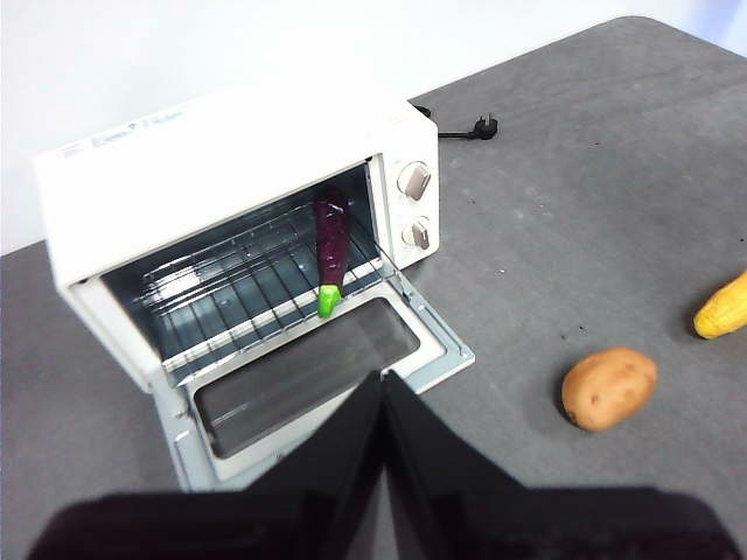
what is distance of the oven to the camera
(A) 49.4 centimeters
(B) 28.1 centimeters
A
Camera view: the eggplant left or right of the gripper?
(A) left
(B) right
A
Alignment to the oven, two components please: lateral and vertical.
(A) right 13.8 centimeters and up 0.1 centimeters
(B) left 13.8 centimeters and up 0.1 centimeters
B
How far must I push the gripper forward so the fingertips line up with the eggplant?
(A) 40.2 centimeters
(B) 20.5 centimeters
A
